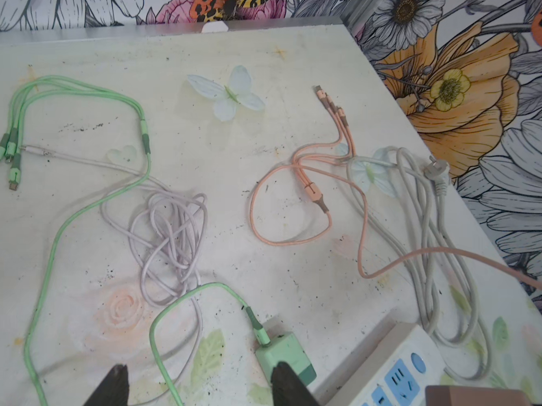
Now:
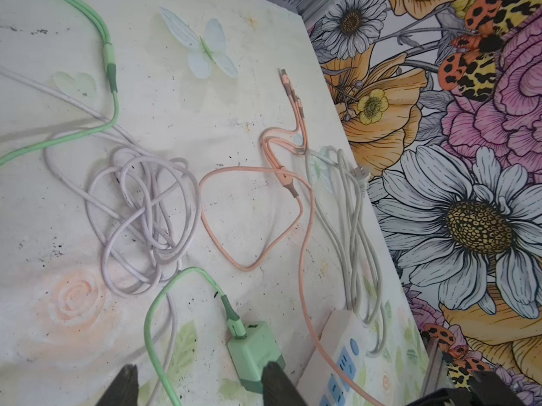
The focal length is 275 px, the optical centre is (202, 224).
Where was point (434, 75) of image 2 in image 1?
[526, 35]
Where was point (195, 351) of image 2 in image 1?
[223, 355]
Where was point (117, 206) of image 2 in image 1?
[153, 238]
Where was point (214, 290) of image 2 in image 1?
[239, 302]
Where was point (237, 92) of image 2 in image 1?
[264, 122]
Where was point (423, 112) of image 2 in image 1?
[521, 80]
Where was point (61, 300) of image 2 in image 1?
[112, 309]
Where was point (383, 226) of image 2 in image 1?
[495, 224]
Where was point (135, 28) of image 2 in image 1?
[166, 99]
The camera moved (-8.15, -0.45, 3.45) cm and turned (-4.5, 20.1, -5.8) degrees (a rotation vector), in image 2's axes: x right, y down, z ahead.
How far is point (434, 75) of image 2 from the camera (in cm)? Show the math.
In image 1: (526, 35)
Lens distortion: small, but non-square pixels can throw off triangulation
Depth by eye ≈ 50.0 cm
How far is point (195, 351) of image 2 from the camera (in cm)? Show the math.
In image 1: (223, 355)
Lens distortion: small, but non-square pixels can throw off triangulation
Depth by eye ≈ 23.5 cm
